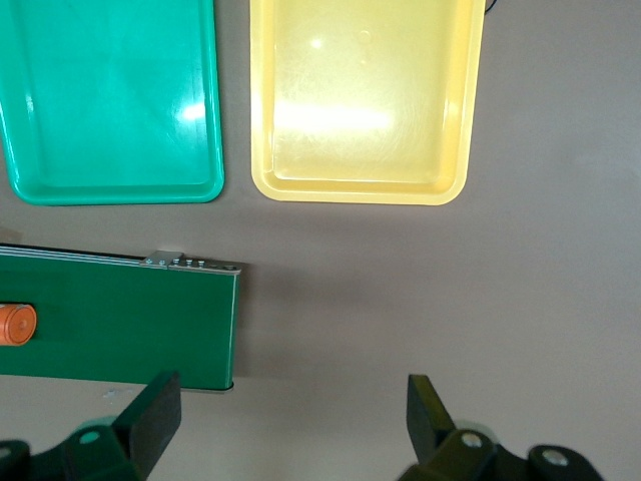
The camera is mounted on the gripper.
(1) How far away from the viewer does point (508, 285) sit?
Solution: roughly 541 mm
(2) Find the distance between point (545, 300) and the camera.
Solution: roughly 549 mm
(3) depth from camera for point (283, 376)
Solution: roughly 554 mm
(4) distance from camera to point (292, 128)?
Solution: roughly 482 mm
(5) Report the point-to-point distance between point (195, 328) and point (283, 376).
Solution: roughly 159 mm
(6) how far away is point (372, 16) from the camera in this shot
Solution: roughly 458 mm
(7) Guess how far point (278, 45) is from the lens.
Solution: roughly 460 mm
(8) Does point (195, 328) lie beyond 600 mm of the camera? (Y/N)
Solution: N
